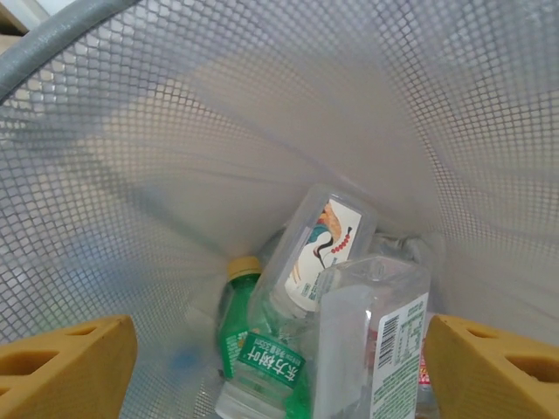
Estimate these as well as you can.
Which of the green bottle at (234,327) or the crane-labelled bottle at (319,240) does not have the other one to its left, from the camera's view? Format: JSON
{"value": "the green bottle"}
If the green bottle at (234,327) rolls and bumps the crane-labelled bottle at (319,240), does the crane-labelled bottle at (319,240) get pushed left or right as the camera sees it? Format: JSON
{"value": "right"}
